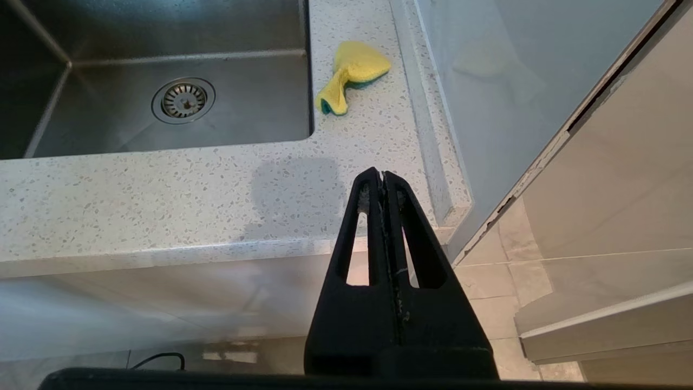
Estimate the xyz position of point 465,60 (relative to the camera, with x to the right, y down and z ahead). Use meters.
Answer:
(0.078, -0.090, 0.231)

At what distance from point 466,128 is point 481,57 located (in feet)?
0.151

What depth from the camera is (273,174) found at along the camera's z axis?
0.291 metres

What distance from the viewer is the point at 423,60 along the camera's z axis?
290 millimetres

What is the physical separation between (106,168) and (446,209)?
0.282 m

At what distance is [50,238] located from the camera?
26.8 cm

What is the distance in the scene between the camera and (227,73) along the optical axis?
0.502 meters

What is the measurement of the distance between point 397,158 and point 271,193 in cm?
10.9

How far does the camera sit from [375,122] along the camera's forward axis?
12.46 inches

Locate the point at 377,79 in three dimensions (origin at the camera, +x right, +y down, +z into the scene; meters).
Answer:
(0.028, -0.114, 0.342)

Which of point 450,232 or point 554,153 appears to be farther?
point 450,232

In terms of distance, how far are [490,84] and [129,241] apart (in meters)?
0.277

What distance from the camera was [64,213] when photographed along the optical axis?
0.278 meters

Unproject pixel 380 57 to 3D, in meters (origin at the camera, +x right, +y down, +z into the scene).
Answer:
(0.032, -0.135, 0.340)

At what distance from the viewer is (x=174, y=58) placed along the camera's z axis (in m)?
0.499

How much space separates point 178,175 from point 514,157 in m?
0.254

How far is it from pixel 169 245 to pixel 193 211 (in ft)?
0.101

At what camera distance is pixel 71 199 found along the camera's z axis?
283 millimetres

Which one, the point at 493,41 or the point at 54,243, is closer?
the point at 493,41

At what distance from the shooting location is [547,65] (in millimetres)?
154

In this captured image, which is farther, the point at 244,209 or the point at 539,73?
the point at 244,209
